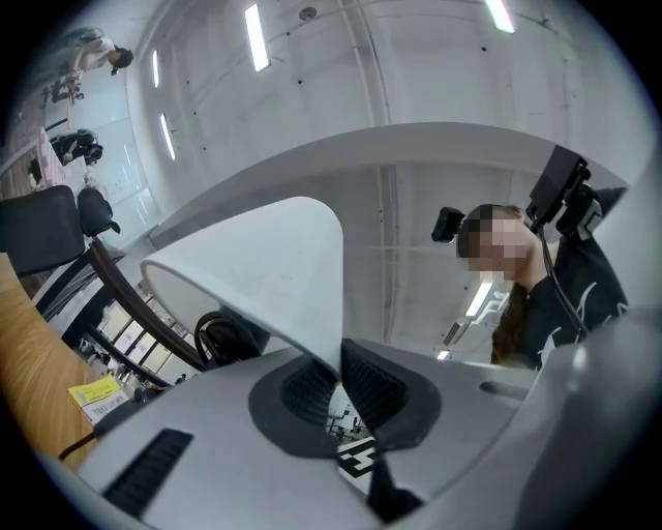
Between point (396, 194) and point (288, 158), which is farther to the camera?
point (396, 194)

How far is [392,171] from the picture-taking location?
5.914ft

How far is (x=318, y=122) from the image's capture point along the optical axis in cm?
188.4

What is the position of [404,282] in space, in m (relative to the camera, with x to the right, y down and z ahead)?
(1.395, 0.358, 2.868)

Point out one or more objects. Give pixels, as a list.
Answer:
- shade (269, 270)

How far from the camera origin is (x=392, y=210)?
2126 mm

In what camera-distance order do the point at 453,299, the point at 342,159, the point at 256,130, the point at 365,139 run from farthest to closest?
the point at 453,299, the point at 256,130, the point at 342,159, the point at 365,139

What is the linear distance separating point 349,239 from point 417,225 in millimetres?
1182

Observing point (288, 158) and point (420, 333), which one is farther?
point (420, 333)

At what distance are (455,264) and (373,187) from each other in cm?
184.6

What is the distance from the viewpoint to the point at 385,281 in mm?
2978

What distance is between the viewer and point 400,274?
278.5cm

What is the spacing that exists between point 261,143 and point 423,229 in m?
3.256

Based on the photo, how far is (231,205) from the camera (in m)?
3.366

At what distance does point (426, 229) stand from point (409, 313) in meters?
2.098

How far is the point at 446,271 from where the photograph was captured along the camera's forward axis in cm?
238.7

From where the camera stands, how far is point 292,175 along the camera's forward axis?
110.9 cm

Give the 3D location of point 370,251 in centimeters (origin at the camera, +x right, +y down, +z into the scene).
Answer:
(68.3, -22.8, 277.1)
